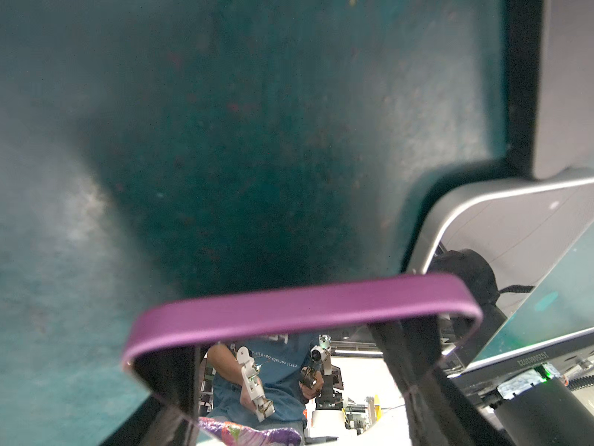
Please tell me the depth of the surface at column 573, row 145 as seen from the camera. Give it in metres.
0.073 metres
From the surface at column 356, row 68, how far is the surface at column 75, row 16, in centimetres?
5.0 centimetres
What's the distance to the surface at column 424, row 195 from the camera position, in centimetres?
8.0 centimetres
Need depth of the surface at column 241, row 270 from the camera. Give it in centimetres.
7.9 centimetres
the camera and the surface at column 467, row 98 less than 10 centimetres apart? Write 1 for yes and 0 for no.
1
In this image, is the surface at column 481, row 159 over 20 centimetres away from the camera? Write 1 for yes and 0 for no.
0
